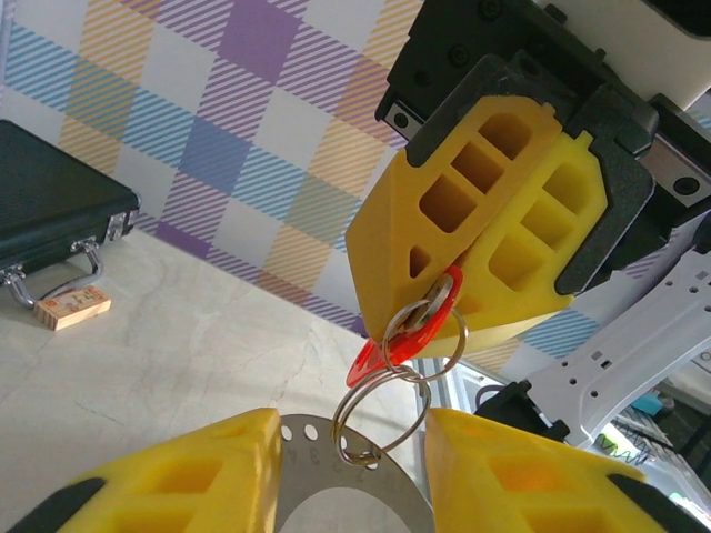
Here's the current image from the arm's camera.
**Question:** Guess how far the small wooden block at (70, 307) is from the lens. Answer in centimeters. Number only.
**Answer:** 41.0

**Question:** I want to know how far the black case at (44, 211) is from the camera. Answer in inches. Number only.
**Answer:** 16.9

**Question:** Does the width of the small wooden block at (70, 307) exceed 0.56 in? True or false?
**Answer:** True.

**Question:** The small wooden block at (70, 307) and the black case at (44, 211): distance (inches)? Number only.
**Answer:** 4.0

